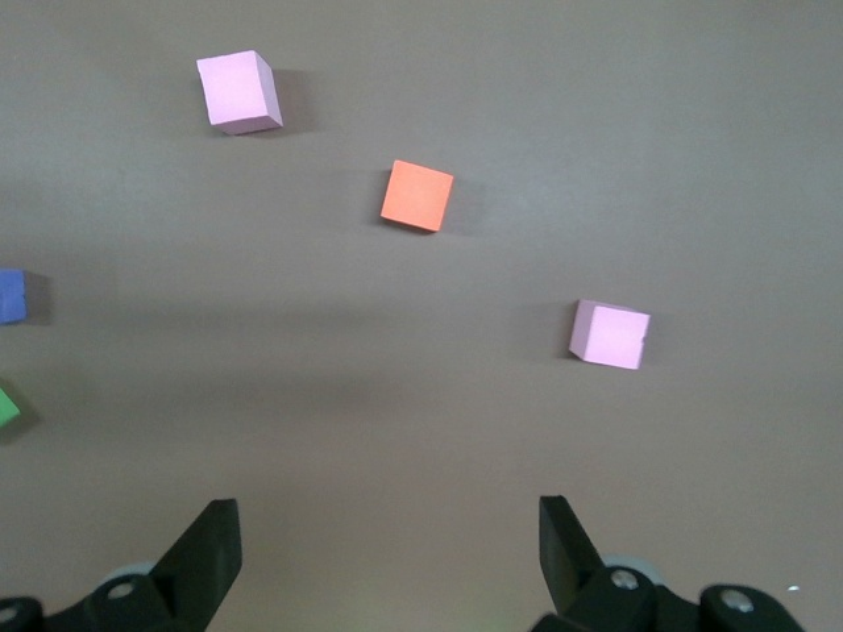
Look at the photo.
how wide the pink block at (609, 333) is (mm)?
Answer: Measured across, the pink block at (609, 333) comes to 78 millimeters.
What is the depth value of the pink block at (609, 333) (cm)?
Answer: The estimated depth of the pink block at (609, 333) from the camera is 54.5 centimeters.
